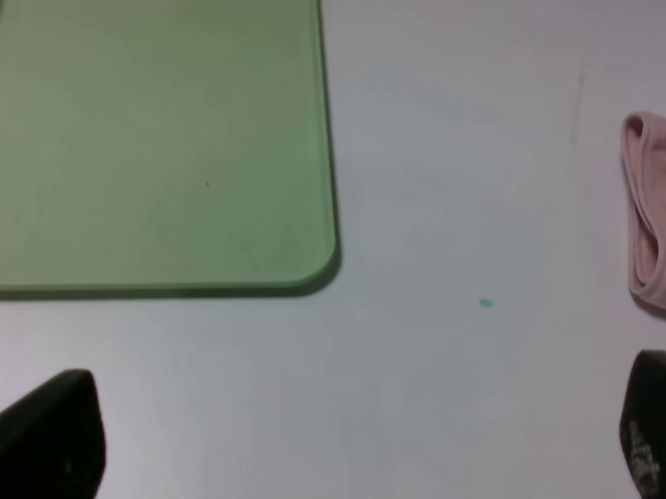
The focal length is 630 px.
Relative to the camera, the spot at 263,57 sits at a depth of 52.1 cm.
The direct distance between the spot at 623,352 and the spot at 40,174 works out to 40.8 cm.
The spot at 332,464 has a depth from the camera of 35.4 cm.
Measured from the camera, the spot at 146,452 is 35.1 cm away.
